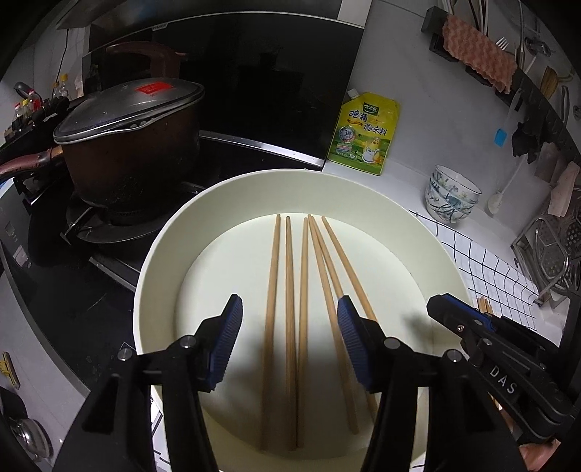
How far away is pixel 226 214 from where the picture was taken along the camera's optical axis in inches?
8.68

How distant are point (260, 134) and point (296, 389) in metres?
0.444

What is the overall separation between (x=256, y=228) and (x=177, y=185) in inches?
4.08

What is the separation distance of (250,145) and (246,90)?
0.120 metres

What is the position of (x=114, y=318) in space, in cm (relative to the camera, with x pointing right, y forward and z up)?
(-17.9, 16.4, -7.6)

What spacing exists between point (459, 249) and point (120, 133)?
0.517 meters

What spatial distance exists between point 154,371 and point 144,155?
182 mm

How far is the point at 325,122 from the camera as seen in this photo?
1.220 ft

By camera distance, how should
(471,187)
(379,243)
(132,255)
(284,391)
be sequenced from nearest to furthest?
1. (284,391)
2. (132,255)
3. (379,243)
4. (471,187)

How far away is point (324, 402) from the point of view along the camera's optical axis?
140 mm

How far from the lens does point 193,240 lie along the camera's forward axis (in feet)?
0.628

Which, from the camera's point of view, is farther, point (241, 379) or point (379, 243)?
point (379, 243)

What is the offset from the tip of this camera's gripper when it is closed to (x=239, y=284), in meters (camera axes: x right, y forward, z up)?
(-0.046, 0.068, -0.002)

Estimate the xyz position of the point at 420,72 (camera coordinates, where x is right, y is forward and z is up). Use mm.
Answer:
(267, 295, 351)

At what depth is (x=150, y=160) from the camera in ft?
0.557

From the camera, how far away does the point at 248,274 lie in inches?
8.14

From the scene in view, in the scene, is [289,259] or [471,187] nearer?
[289,259]

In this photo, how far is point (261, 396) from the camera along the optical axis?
5.37 inches

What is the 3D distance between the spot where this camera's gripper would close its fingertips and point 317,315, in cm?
7.2

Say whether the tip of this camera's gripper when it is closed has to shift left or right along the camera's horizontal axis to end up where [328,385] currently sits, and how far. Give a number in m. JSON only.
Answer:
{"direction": "right", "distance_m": 0.031}

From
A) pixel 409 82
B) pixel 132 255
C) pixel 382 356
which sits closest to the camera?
pixel 382 356

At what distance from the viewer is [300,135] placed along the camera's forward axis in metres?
0.405

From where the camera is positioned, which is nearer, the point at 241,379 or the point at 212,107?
the point at 241,379

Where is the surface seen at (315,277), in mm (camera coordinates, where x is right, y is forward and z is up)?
(25, 217, -34)

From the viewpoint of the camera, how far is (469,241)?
33.7 cm

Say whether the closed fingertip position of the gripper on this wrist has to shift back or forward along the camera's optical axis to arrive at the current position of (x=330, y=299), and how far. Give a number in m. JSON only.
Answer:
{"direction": "forward", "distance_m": 0.071}

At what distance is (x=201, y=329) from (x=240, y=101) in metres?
0.442
